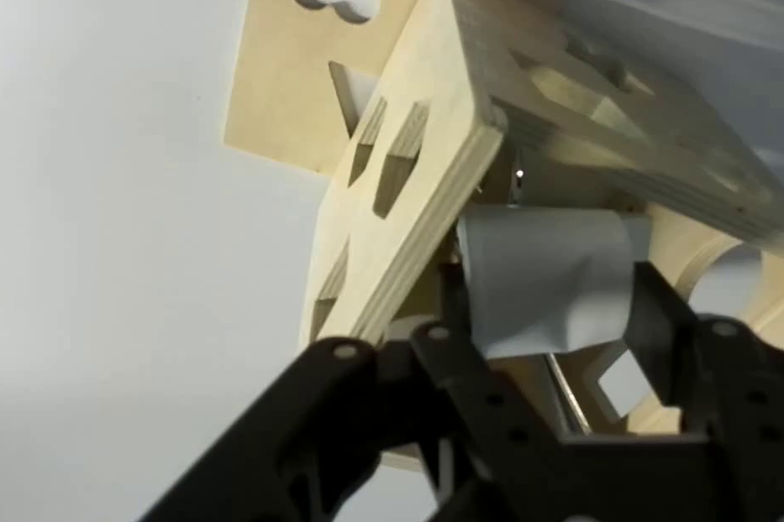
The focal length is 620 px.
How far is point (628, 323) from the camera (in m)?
0.164
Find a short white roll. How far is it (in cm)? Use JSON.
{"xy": [546, 281], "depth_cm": 15.7}
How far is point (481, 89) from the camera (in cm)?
14.0
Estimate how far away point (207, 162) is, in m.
0.282
